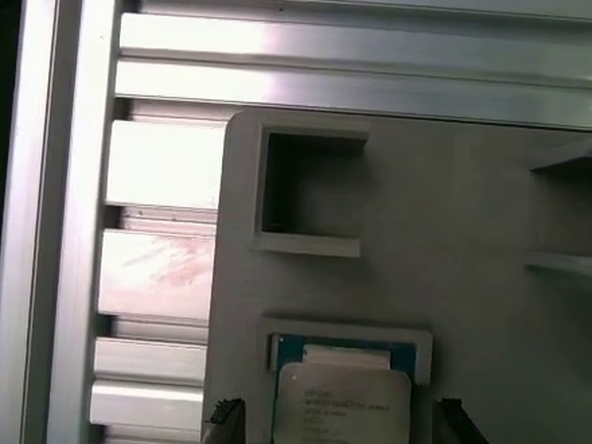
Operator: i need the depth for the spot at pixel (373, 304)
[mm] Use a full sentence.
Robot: The z-distance from the camera to the spot at pixel (373, 304) is 185 mm.
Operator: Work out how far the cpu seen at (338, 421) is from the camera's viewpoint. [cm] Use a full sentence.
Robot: The cpu seen at (338, 421) is at a depth of 17.1 cm.
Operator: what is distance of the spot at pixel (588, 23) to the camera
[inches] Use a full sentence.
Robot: The estimated depth of the spot at pixel (588, 23) from the camera is 7.4 in.
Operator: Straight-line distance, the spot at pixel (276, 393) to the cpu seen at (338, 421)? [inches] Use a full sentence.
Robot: The spot at pixel (276, 393) and the cpu seen at (338, 421) sit about 0.9 in from each other.
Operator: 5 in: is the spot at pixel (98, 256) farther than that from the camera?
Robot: yes
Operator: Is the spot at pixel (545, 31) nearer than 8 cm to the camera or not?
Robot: no
